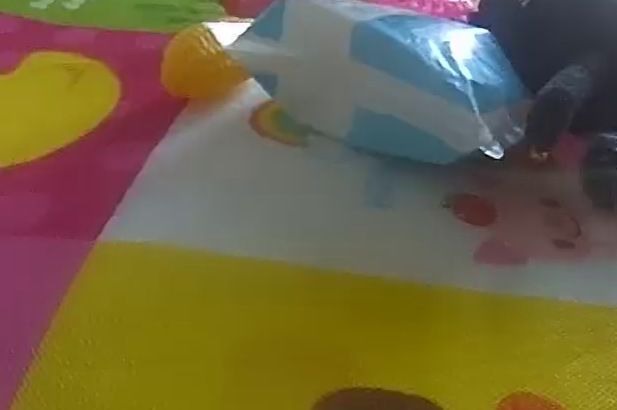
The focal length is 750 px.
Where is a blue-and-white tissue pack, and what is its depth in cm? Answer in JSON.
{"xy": [386, 78], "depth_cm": 24.1}
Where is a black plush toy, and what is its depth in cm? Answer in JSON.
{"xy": [576, 33], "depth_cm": 27.1}
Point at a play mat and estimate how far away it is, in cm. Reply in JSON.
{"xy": [235, 363], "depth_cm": 17.4}
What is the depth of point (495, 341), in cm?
19.2
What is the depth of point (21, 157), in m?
0.247
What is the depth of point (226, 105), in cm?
29.3
